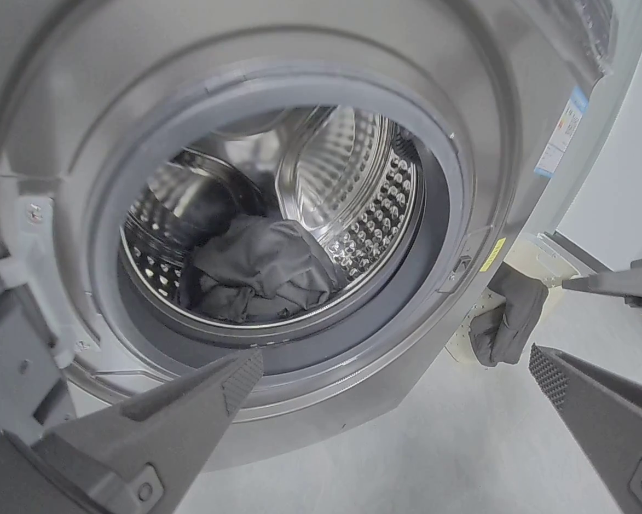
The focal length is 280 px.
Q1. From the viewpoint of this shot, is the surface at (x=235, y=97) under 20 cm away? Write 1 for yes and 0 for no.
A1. 1

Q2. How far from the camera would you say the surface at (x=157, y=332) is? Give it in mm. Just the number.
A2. 251

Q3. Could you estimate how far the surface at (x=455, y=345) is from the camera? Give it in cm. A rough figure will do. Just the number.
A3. 78

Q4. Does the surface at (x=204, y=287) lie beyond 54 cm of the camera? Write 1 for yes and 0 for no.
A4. 0

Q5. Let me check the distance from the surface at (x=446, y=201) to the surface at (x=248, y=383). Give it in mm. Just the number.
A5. 221

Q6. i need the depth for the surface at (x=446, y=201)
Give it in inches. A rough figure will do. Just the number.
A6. 10

